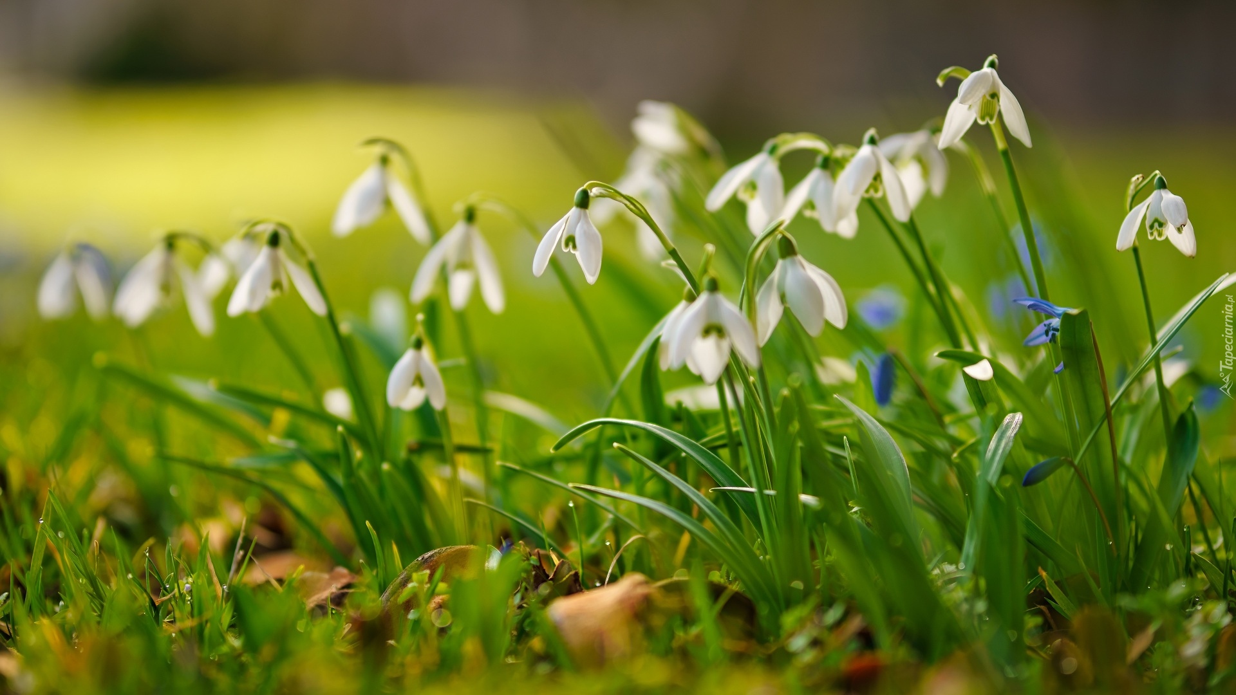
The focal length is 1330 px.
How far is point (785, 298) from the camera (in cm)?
28.6
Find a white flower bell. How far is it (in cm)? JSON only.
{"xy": [712, 335], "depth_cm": 27.7}
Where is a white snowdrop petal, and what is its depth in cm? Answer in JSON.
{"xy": [487, 273], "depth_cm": 36.2}
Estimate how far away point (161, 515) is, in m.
0.41
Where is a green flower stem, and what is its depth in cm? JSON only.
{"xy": [1159, 363], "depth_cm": 31.2}
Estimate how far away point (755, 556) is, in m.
0.31
